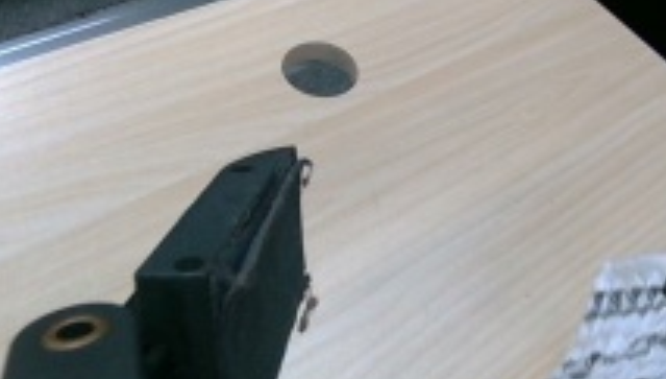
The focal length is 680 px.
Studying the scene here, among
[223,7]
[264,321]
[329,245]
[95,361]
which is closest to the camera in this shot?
[95,361]

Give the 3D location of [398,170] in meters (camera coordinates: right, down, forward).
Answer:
(0.040, -0.011, 0.406)

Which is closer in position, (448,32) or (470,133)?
(470,133)

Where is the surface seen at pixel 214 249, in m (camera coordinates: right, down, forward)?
(-0.012, 0.006, 0.076)

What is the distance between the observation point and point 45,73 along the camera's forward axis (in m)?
0.42

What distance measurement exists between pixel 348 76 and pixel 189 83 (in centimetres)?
10.0

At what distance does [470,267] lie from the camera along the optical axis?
37.4 cm

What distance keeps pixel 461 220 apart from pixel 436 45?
14.5 centimetres

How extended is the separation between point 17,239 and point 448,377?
0.721 ft

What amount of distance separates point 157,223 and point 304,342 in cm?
9.9

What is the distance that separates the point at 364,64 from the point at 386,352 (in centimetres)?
19.8

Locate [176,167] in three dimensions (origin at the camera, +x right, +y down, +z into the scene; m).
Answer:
(-0.084, -0.013, 0.389)

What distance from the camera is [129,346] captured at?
0.07 meters

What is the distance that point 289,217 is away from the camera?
3.79 inches

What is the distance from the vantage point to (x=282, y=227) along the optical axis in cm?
9.3

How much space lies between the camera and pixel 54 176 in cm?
37.8

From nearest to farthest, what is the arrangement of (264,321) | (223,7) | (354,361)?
(264,321) < (354,361) < (223,7)

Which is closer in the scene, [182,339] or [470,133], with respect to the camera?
[182,339]

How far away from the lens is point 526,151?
427 mm

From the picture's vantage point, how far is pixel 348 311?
352mm

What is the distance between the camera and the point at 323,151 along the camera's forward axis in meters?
0.41

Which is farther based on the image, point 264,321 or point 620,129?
point 620,129

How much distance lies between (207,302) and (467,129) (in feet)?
1.23
